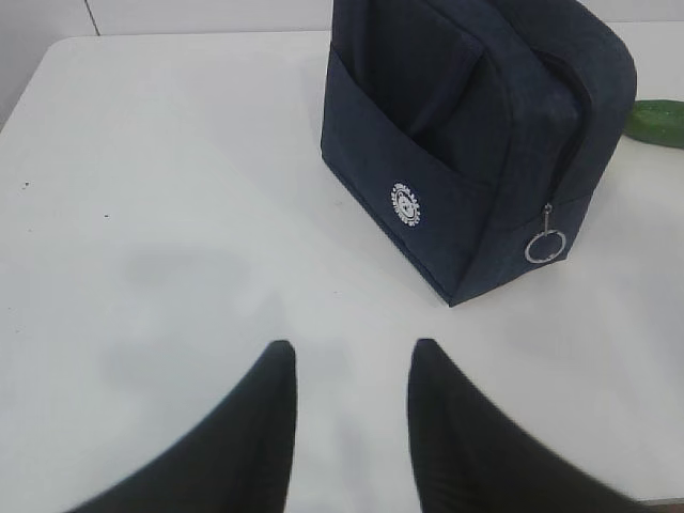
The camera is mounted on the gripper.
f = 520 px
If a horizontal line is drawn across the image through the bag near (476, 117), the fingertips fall below it.
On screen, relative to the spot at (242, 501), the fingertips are higher.
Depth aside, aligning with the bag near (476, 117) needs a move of 7.3 cm right and 3.0 cm up.
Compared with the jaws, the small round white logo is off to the right.
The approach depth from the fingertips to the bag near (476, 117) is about 20.7 cm.
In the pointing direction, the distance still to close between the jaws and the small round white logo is 27.0 cm.
